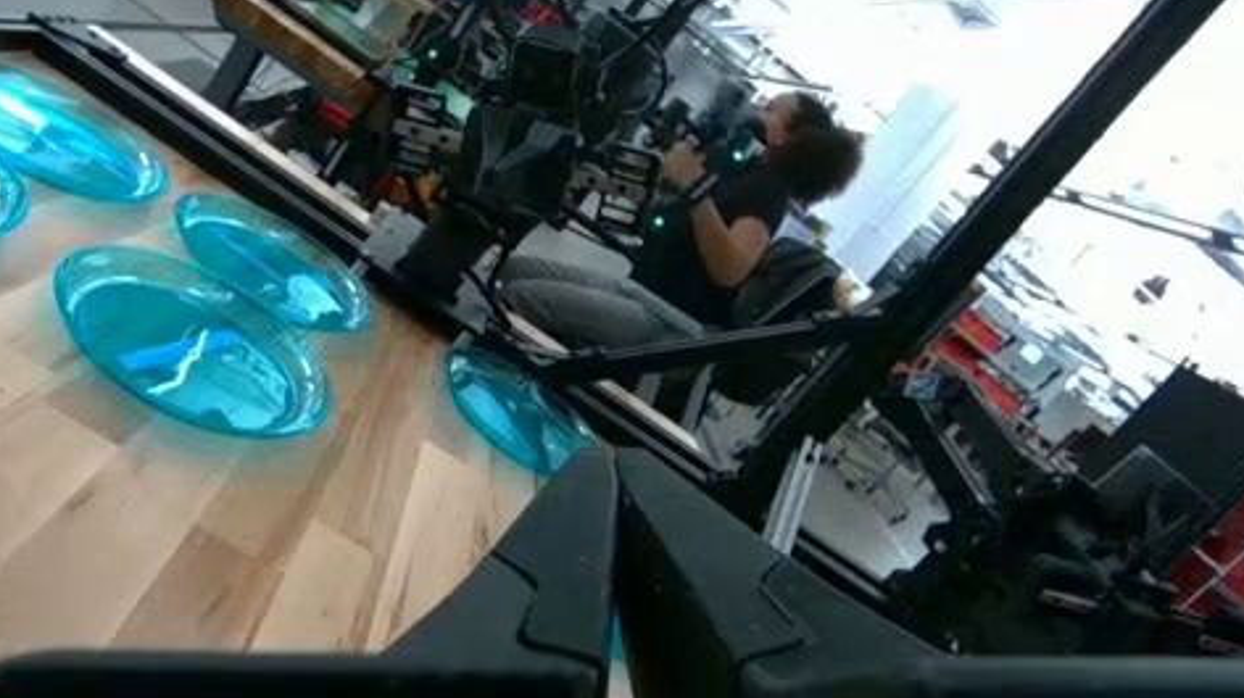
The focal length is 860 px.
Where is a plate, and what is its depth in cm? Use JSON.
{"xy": [172, 333], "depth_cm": 46.8}
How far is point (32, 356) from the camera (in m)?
0.39
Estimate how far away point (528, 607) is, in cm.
6.5
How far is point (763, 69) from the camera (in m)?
5.12
